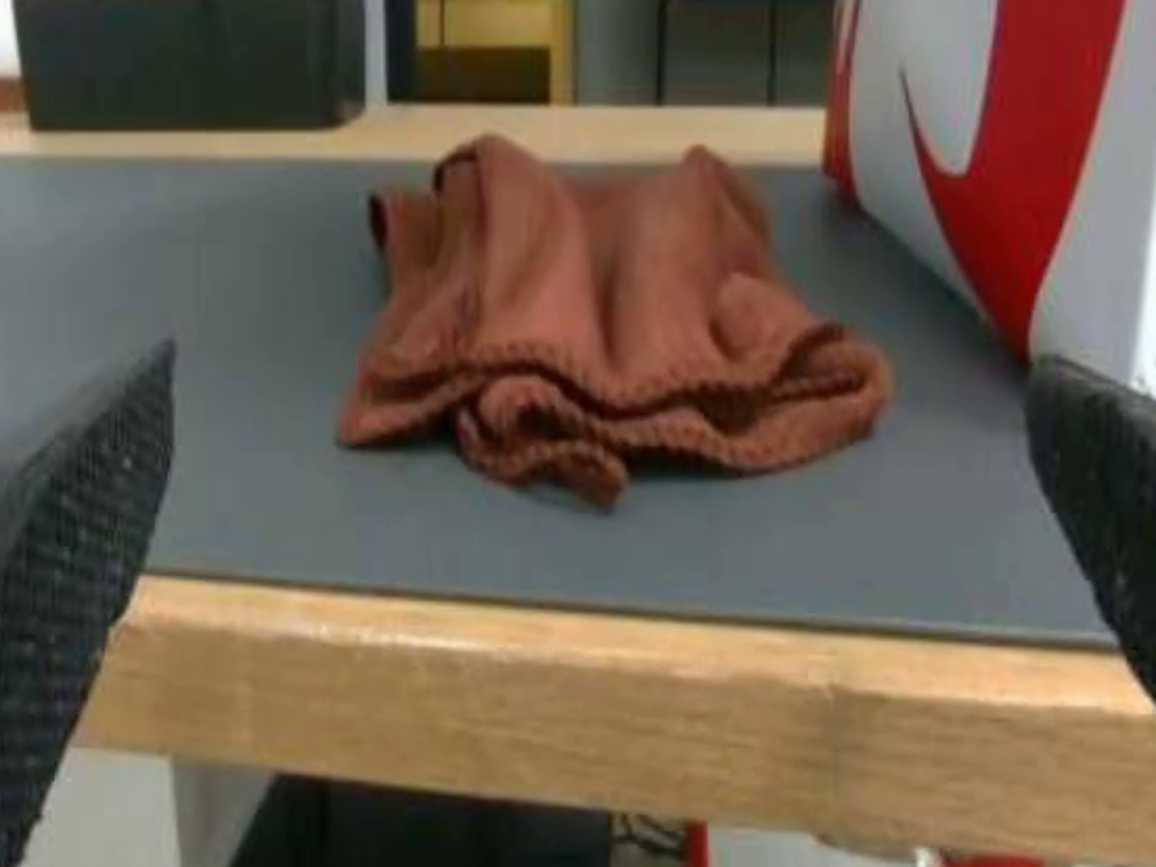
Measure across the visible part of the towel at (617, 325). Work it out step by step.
Real size ~ 13.2 cm
Edge pixels: (383, 311), (861, 340)
Size in pixels = sqrt((861 - 383)**2 + (340 - 311)**2) = 479 px
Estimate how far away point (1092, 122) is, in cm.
23.9
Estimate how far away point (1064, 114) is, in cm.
25.0
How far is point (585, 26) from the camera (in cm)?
267.8
